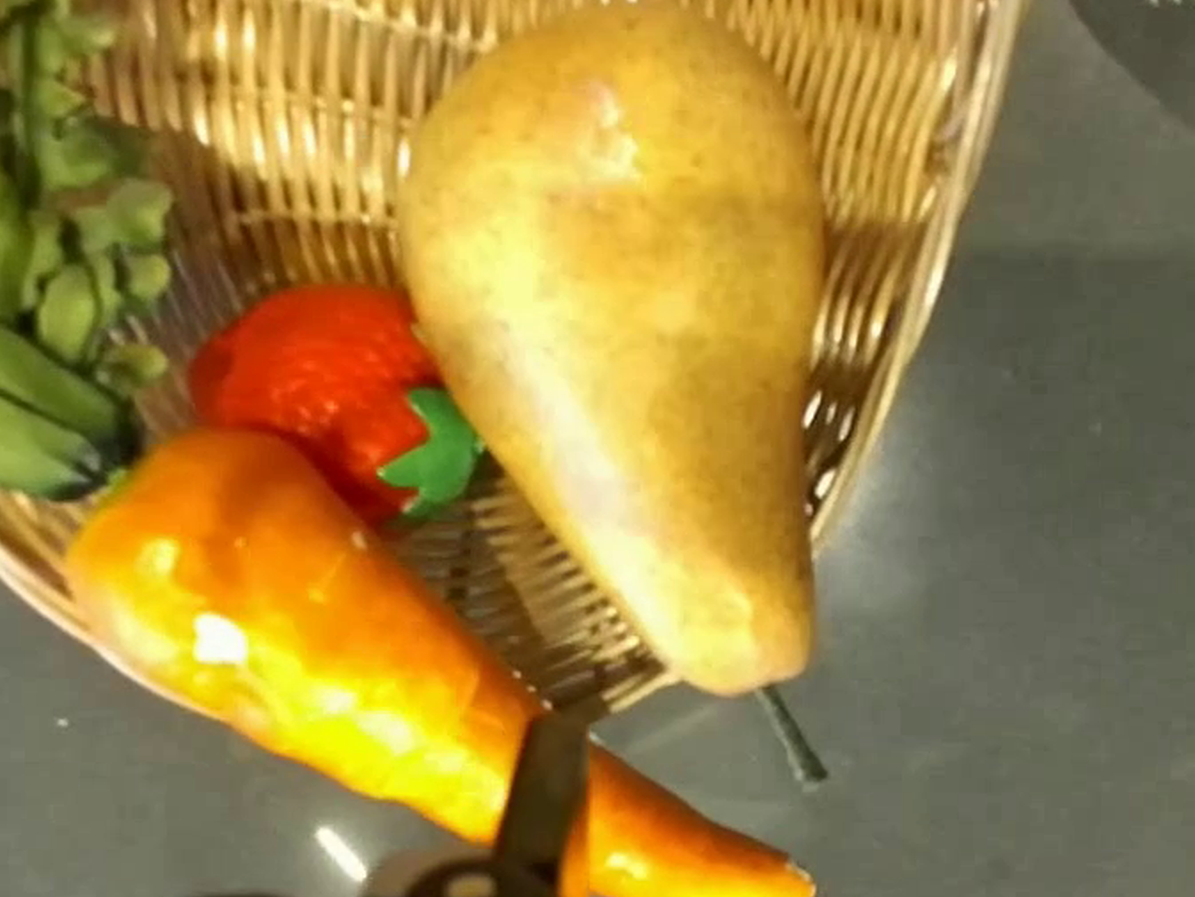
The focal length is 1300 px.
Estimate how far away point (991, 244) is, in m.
0.26
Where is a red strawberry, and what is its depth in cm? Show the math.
Pixel: (304, 381)
Edge pixels: (238, 320), (478, 463)
Span in pixels = sqrt((478 - 238)**2 + (463 - 320)**2) = 279 px
True span ~ 4.4 cm
Distance = focal length * true span / span in pixels = 1300 * 4.4 / 279 = 20.5 cm
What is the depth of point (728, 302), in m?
0.18
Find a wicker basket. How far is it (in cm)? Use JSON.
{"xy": [279, 105], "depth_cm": 22.0}
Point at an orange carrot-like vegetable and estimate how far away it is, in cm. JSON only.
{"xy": [313, 656], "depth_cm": 18.5}
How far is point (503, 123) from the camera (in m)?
0.17
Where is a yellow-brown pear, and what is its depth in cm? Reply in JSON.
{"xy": [633, 315], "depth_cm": 17.4}
